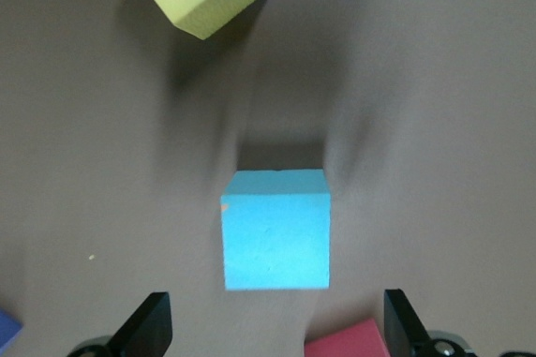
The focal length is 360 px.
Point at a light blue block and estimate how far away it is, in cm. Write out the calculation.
Pixel: (275, 211)
Edge pixels: (222, 230), (329, 228)
Size in the image = sqrt((329 - 222)^2 + (230 - 228)^2) = 107 px
Physical size: about 6.0 cm
Distance = focal length * physical size / size in the image = 360 * 6.0 / 107 = 20.2 cm
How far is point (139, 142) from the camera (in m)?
0.249
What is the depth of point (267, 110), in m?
0.246
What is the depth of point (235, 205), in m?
0.201
